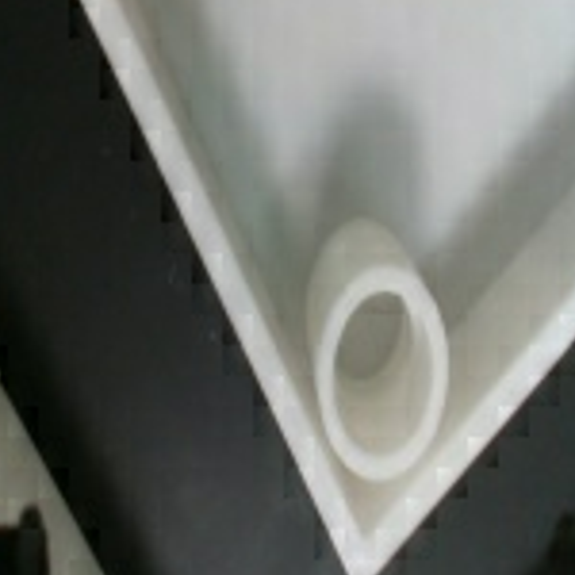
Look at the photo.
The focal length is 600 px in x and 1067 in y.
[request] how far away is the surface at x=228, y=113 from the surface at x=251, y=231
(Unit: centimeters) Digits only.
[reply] 2.0
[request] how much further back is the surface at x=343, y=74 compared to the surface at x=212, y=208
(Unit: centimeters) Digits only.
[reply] 2.4
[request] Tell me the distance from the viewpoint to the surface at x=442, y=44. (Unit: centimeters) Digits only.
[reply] 16.7
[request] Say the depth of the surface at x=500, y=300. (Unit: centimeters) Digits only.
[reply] 17.5
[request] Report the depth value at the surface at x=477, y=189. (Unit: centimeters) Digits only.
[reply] 17.5
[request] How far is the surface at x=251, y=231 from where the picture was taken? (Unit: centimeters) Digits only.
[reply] 17.1
